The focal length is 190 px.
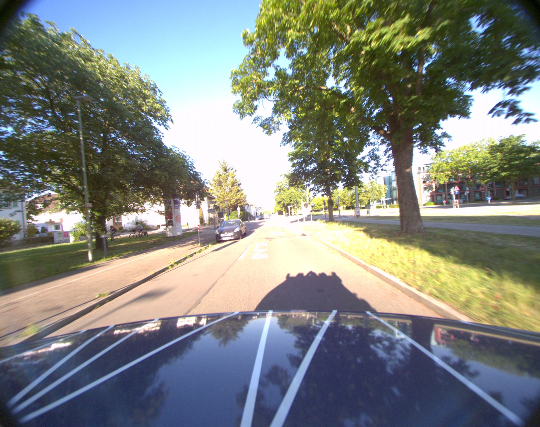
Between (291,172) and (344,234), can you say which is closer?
(344,234)

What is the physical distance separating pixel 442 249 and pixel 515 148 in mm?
31529

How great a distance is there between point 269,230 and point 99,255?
12.5 meters

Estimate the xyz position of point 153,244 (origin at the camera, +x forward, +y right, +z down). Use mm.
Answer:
(14029, -8685, 2152)

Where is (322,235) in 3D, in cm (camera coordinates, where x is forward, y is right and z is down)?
(1095, 299, 115)

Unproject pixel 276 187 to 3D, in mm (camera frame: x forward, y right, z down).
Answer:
(57553, 1731, -8479)

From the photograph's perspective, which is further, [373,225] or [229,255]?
[373,225]

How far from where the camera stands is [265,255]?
25.9 feet

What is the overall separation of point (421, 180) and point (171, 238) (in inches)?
2791

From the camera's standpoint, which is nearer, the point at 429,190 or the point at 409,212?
the point at 409,212

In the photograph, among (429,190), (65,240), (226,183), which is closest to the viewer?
(65,240)

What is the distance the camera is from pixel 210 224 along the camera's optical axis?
47.4m

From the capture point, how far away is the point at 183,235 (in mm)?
19625

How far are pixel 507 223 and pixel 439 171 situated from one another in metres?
58.6

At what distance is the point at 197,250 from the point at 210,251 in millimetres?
765

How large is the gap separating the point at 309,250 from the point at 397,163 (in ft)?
16.5

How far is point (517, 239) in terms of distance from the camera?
5706mm

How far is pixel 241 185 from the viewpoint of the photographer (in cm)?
5395

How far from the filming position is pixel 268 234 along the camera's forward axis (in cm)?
1577

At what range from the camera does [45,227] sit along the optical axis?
47.8 metres

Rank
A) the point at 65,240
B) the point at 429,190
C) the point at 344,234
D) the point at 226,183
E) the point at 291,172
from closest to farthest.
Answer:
the point at 344,234 < the point at 291,172 < the point at 65,240 < the point at 226,183 < the point at 429,190

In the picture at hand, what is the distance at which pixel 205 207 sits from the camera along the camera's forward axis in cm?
4932

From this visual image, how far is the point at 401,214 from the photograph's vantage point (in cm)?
777
